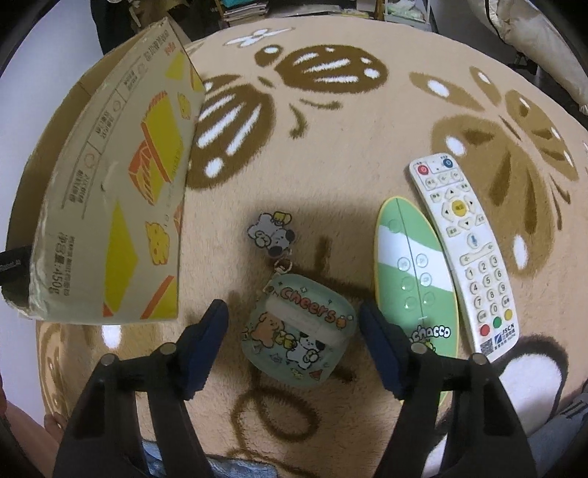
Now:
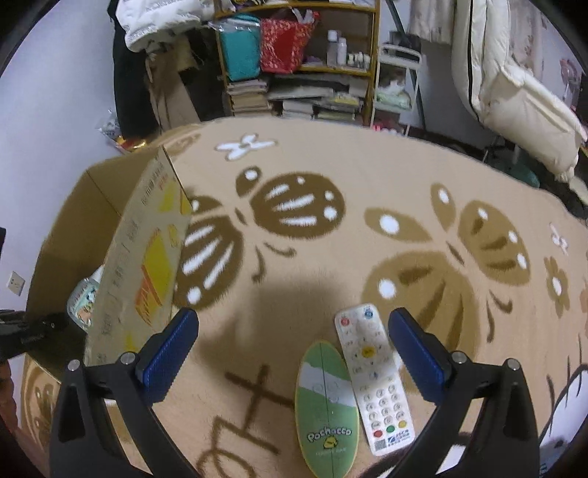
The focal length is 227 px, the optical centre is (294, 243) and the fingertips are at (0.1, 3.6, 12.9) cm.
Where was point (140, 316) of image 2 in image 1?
[137, 187]
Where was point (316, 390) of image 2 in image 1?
[402, 268]
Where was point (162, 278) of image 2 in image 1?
[171, 149]
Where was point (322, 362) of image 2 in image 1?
[404, 225]
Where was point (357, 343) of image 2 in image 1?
[444, 197]
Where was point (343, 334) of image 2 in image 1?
[424, 184]
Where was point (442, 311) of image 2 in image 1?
[514, 182]
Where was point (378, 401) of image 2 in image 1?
[482, 279]
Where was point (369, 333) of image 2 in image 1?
[455, 184]
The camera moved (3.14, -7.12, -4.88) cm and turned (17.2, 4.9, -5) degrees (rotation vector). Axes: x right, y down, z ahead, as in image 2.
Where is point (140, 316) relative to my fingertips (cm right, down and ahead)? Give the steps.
Same point in image 1: (137, 187)
Lens distortion: too large to triangulate
Depth ≈ 15.5 cm
Right of the camera ≈ -13.2 cm
Down from the camera ≈ 6.2 cm
From the fingertips = (right, down, depth) - fingertips = (-13.2, 6.2, 15.5) - (0.1, 3.6, 12.9) = (-13.3, 2.6, 2.6) cm
Would closing now pinch that exact spot? no
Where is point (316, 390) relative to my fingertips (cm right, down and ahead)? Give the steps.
Same point in image 1: (402, 268)
Lens distortion: noticeable, but triangulation still works here
Corrected for the turn = (402, 268) rotated by (-17.2, -4.9, 5) degrees = (381, 349)
Shift in x = 381 - 316 = 65 px
Pixels from centre = 381 - 294 = 87 px
Depth = (focal length * move right - pixels from centre * move ahead) / shift = (227 * 3.14 - 87 * (-4.88)) / 65 = (712.78 - (-424.56)) / 65 = 1137.34 / 65 = 17.5 cm
Right of the camera ≈ 2.0 cm
Down from the camera ≈ 13.4 cm
From the fingertips = (right, down, depth) - fingertips = (2.0, 13.4, 17.5) - (0.1, 3.6, 12.9) = (1.9, 9.8, 4.6) cm
Would closing now pinch that exact spot? no
